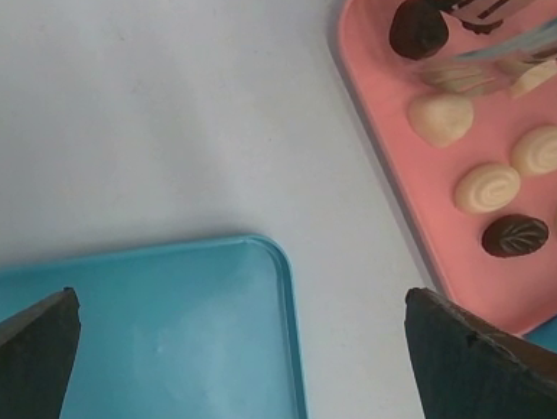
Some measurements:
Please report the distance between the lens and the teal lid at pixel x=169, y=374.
Depth: 30.7 cm.

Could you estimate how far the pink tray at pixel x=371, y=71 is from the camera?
It's roughly 31.3 cm from the lens.

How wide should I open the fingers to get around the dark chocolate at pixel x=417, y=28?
I'd say 3.1 cm.

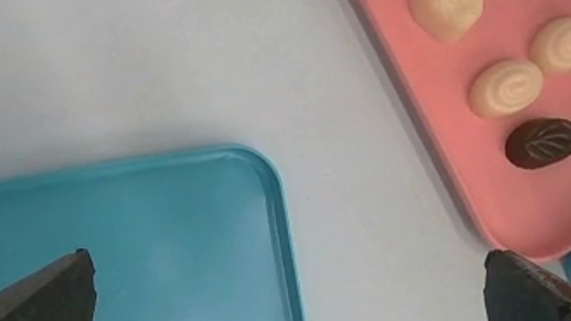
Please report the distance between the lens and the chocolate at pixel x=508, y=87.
Depth: 32.4 cm.

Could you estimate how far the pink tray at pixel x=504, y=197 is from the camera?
It's roughly 33.6 cm from the lens.

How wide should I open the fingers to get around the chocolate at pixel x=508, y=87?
I'd say 2.5 cm.

